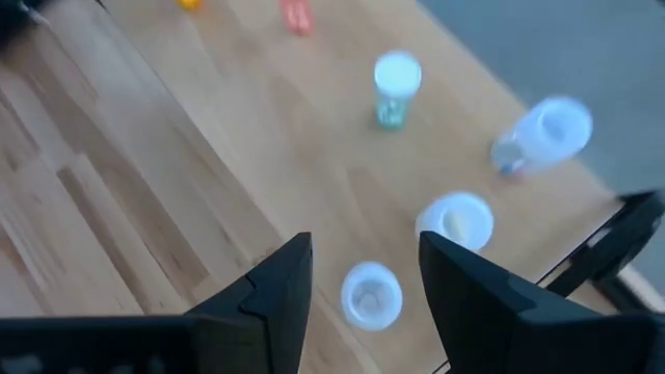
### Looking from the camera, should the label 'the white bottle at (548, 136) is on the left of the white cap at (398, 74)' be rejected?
yes

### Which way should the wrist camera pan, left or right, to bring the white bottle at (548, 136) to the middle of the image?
right

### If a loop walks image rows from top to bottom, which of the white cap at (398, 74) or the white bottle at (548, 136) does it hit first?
the white cap

